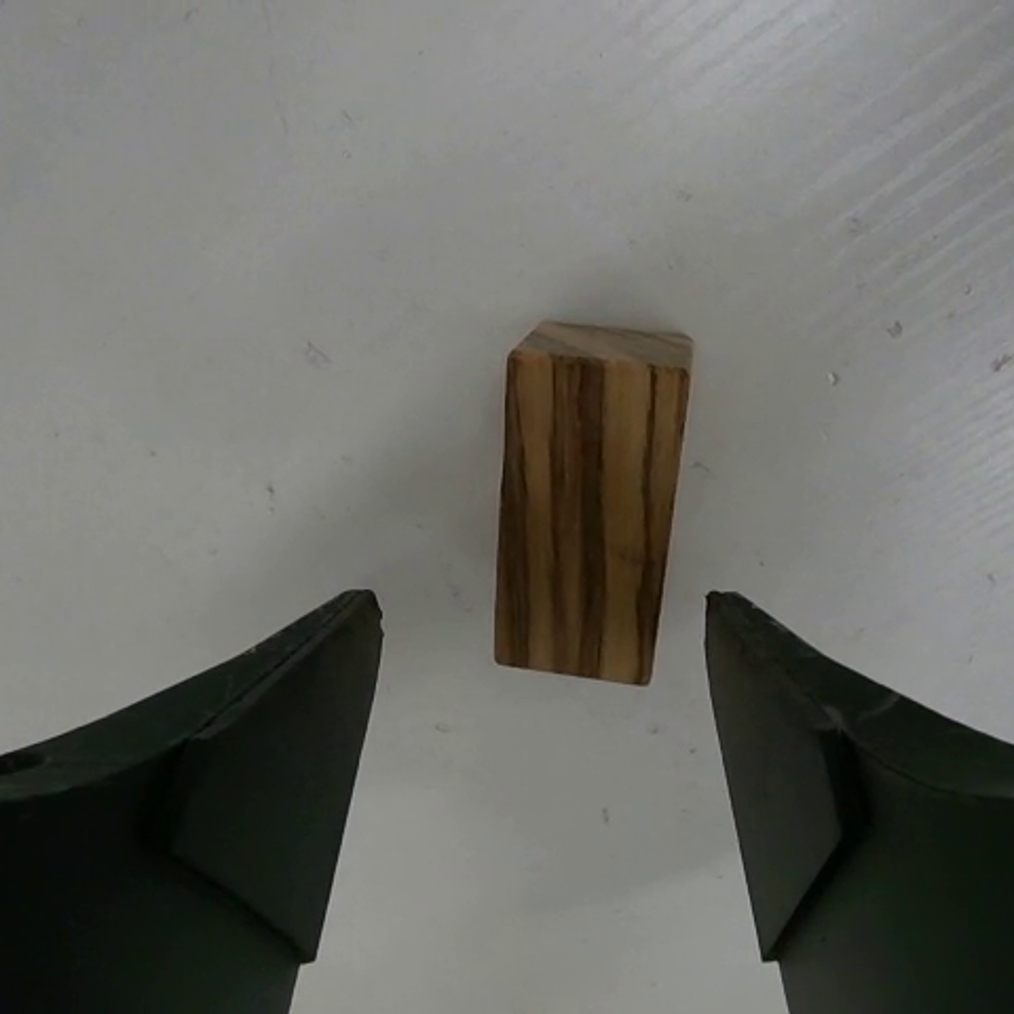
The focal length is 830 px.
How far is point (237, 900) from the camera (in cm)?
9.0
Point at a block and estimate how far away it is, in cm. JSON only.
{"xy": [596, 396], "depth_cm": 13.1}
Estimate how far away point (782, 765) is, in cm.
9.7
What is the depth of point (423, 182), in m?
0.150
